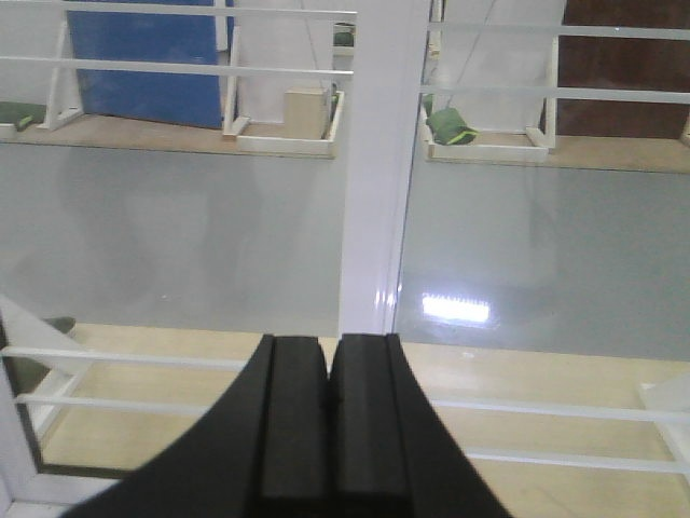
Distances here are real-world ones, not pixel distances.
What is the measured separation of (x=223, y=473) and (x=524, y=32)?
0.584 meters

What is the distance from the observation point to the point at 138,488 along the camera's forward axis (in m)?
0.085

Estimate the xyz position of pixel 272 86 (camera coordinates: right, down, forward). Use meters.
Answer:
(-0.070, -0.171, 0.615)

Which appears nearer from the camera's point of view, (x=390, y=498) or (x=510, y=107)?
(x=390, y=498)

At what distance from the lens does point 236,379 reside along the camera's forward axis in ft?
0.311

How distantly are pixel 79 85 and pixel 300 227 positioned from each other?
31.6 centimetres

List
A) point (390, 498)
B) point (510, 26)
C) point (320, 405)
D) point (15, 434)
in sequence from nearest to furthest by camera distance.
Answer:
point (390, 498) → point (320, 405) → point (510, 26) → point (15, 434)

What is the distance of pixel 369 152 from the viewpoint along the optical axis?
61.6 cm

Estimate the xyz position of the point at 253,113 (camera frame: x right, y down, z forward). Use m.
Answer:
(-0.093, -0.144, 0.632)

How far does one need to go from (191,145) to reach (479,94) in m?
0.344

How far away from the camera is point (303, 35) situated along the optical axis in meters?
0.585

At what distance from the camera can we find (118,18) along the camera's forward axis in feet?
1.962

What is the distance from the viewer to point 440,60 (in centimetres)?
57.1

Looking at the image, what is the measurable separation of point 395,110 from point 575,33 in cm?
19.8

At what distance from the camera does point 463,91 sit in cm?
57.8

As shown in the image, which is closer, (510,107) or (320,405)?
(320,405)

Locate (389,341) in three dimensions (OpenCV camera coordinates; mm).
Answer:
(12, 22, 112)

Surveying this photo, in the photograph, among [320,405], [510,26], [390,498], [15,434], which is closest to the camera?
[390,498]

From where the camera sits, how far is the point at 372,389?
0.089 metres

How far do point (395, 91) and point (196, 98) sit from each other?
234 mm

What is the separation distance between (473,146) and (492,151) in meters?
0.023

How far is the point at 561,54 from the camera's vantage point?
568mm
